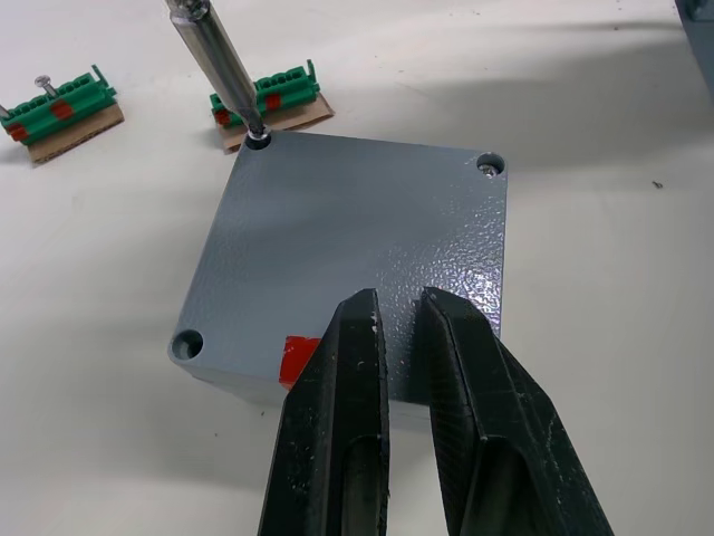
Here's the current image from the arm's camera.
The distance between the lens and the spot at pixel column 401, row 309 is 4.1 in.
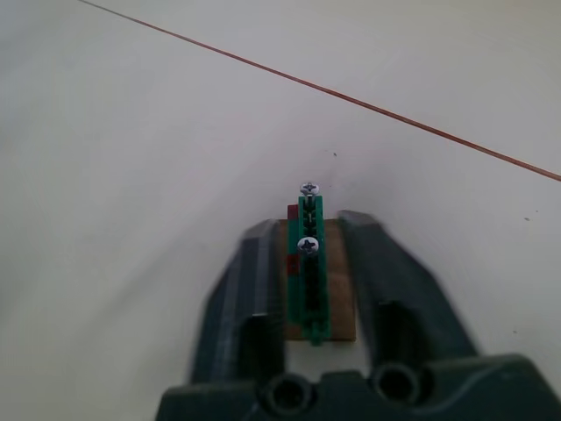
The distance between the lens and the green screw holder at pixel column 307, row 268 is 3.9 in.
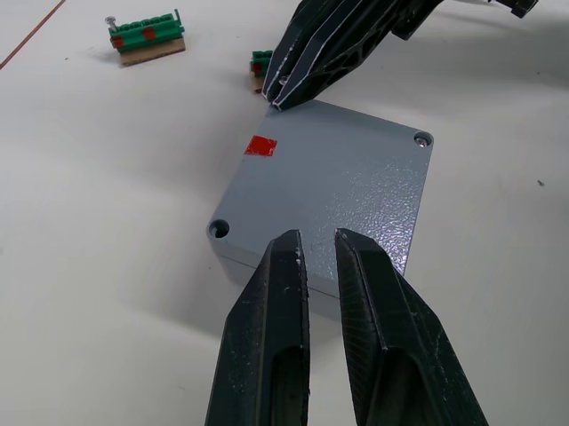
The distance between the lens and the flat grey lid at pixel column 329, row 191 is 5.3 in.
